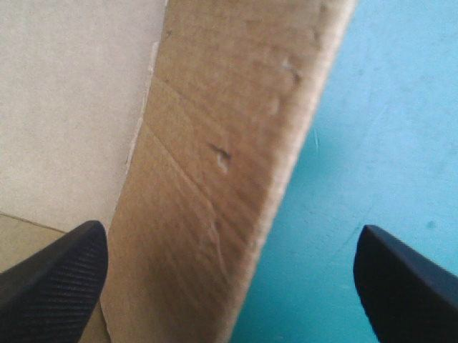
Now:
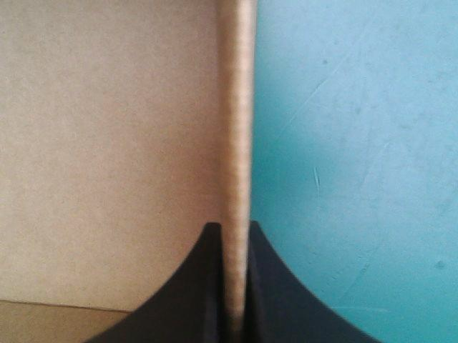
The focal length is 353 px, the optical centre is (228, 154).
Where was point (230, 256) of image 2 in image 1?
moved
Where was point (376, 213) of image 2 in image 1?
[372, 174]
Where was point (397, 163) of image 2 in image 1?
[395, 126]
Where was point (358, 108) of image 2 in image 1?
[361, 70]
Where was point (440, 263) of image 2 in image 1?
[431, 223]
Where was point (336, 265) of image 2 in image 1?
[331, 223]
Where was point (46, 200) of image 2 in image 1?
[52, 152]
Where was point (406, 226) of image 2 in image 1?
[400, 187]
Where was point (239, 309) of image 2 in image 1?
moved
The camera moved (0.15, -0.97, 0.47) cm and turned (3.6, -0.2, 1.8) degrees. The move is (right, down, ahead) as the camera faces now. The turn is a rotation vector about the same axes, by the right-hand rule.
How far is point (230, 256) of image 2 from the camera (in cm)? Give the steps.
Same point in image 1: it moved, so can't triangulate
Estimated depth ≈ 9.8 cm
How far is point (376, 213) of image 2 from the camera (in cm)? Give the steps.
Same point in image 1: (372, 174)
Lens distortion: small
With the camera's turn undone = (372, 174) rotated by (-3.6, 0.2, -1.8) degrees = (375, 192)
Parallax in y = 192 - 213 = -21 px
Pixels from centre = 192 - 154 = 38 px
Depth = (focal length * move down - pixels from centre * move ahead) / parallax = (353 * (-0.97) - 38 * 0.47) / (-21) = (-342.41 - 17.86) / (-21) = -360.27 / (-21) = 17.2 cm
